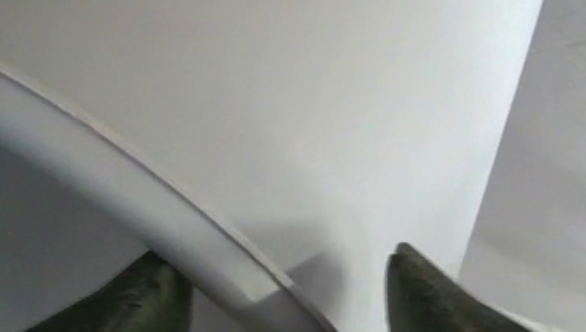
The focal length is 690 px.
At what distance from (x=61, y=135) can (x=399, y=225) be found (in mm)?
78

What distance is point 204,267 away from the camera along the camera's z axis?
0.402 ft

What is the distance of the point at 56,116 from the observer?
0.117m

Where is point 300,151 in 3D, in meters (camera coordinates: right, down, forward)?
(0.002, -0.003, 0.140)

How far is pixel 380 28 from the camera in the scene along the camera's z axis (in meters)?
0.172

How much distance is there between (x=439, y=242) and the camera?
17.9 centimetres

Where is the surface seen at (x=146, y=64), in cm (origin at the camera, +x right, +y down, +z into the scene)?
(-2.8, -1.9, 13.2)

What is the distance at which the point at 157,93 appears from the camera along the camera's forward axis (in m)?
0.129

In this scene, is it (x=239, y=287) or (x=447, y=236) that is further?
(x=447, y=236)

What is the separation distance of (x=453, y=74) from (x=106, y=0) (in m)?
0.097

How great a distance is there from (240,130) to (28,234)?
153 millimetres

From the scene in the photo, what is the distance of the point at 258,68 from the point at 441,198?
6.3 cm

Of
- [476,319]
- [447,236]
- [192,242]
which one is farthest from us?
[447,236]

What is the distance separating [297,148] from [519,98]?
64.2cm

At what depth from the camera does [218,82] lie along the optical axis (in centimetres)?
13.7

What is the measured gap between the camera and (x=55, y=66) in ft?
0.408

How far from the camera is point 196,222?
0.121 meters

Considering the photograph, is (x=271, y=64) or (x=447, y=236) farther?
(x=447, y=236)

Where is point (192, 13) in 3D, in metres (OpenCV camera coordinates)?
(-0.021, -0.031, 0.144)

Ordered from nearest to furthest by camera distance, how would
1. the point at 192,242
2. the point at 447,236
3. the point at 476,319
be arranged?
the point at 476,319 < the point at 192,242 < the point at 447,236

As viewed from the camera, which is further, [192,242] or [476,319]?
[192,242]

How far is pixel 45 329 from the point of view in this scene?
9.4 cm

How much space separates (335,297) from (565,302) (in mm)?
704
